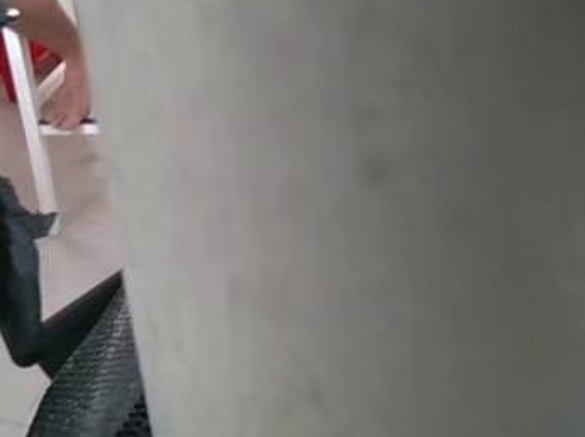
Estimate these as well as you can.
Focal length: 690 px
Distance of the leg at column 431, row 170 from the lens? 4.6 centimetres.
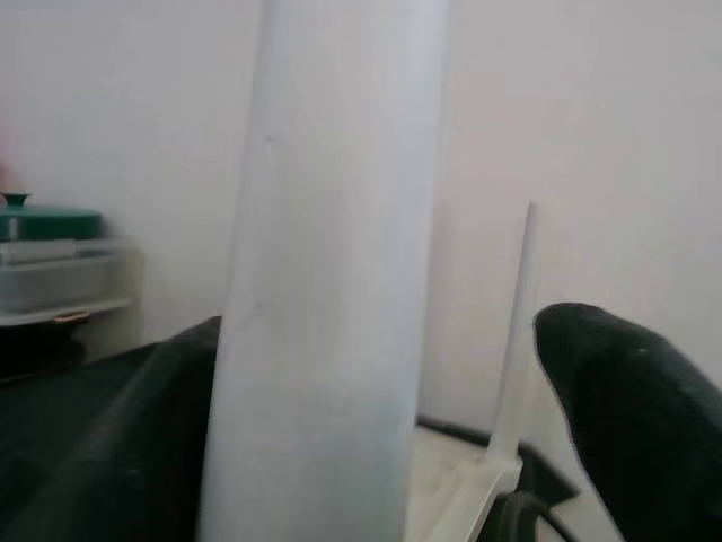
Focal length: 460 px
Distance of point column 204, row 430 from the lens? 7.0 centimetres.
